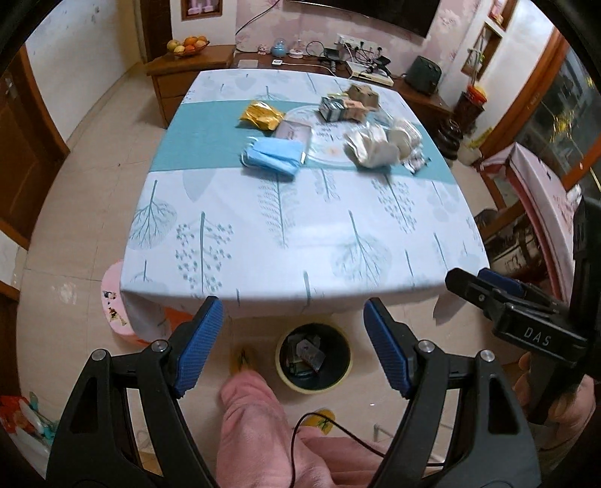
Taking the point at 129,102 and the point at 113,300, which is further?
the point at 129,102

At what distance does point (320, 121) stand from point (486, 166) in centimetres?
105.9

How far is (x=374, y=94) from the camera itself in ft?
1.74

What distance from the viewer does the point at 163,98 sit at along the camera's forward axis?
1.15 meters

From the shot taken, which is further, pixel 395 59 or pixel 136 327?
pixel 395 59

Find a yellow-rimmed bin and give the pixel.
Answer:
(314,387)

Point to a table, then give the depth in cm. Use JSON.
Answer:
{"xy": [301, 259], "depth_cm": 32.7}

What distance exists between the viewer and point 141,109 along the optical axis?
1486 millimetres

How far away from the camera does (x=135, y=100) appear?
1558 millimetres

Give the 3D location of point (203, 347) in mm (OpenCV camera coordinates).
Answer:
(-43, 52, 94)

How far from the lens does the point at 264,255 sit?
32.2 centimetres

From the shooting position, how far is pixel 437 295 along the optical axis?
1.262ft

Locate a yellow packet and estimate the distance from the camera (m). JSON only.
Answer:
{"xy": [262, 115], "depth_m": 0.436}

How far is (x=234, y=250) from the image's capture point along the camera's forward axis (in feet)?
1.05

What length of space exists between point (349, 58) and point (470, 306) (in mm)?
2027

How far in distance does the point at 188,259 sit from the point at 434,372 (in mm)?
313

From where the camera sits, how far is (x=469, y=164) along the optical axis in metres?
1.77

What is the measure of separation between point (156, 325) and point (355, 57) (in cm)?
208.7

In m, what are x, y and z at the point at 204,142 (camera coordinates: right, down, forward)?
(-0.178, -0.184, 0.407)

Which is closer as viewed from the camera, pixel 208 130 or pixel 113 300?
pixel 208 130
